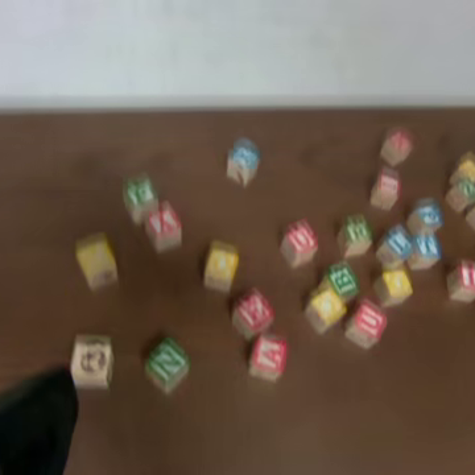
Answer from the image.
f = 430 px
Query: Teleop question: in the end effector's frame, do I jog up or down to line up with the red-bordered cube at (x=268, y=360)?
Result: down
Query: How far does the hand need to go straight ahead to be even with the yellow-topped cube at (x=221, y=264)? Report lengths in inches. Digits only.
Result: 12.7
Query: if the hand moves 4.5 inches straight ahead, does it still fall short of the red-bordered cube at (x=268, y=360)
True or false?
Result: true
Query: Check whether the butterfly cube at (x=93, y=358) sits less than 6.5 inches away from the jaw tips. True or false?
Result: false
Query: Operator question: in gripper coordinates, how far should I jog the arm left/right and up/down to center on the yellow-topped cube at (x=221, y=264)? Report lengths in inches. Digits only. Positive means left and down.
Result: [2.4, 6.0]
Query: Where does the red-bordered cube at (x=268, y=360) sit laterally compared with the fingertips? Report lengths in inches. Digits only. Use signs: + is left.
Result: 0.4
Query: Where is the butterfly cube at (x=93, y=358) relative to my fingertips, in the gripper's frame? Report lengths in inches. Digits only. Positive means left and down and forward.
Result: [6.5, 7.5, 8.7]
